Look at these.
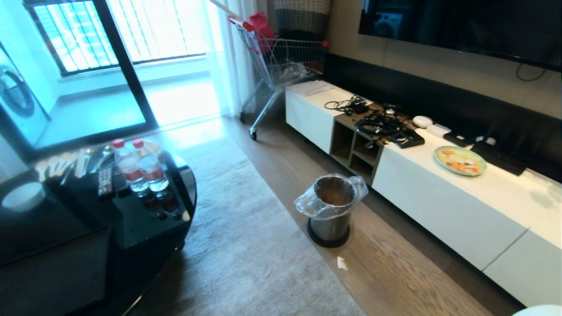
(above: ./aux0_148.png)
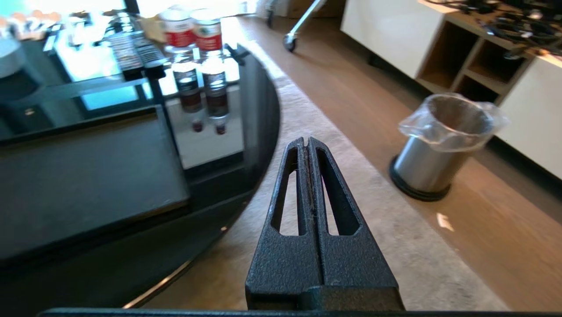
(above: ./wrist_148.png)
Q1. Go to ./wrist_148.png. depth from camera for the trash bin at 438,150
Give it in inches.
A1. Approximately 30.4 inches

